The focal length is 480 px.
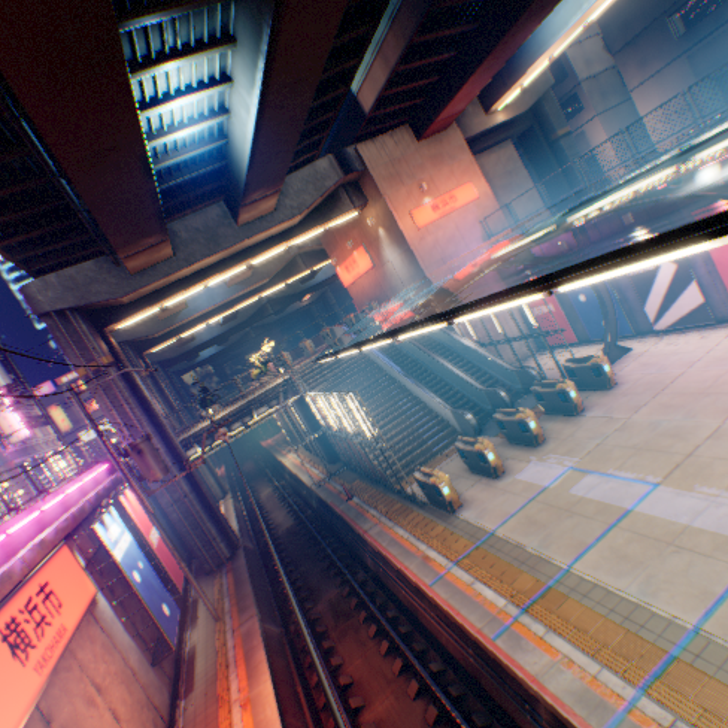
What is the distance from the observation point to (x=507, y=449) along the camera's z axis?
17.9m

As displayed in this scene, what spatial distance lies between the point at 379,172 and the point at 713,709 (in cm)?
2482

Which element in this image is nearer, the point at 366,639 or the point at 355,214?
the point at 366,639

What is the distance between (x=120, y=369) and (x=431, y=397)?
14845 millimetres

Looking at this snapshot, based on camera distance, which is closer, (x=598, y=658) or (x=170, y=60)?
(x=598, y=658)

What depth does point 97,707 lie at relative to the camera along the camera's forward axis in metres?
10.3

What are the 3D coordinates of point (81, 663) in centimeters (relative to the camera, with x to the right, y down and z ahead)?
(-616, 653, 1069)

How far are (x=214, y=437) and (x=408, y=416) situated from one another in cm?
1259

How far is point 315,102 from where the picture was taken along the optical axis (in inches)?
744

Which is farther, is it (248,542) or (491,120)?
(491,120)

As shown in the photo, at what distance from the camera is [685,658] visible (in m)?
7.51

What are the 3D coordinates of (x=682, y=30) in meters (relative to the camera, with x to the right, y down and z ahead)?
(22.10, -23.12, 32.18)

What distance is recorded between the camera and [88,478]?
18468 mm

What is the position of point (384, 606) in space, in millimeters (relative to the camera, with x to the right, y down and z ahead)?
(666, 7712, 15312)

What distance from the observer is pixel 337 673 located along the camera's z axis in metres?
13.6

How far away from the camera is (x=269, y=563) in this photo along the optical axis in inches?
931

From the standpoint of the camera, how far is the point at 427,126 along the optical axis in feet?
82.6

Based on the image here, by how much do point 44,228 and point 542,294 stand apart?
18500 millimetres

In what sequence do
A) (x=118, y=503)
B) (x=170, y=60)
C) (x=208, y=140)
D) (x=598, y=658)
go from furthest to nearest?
(x=118, y=503) > (x=208, y=140) > (x=170, y=60) > (x=598, y=658)

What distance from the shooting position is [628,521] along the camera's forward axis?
36.0ft

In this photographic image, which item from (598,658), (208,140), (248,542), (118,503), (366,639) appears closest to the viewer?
(598,658)

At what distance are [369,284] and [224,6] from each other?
2220cm

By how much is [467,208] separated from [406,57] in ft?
30.4
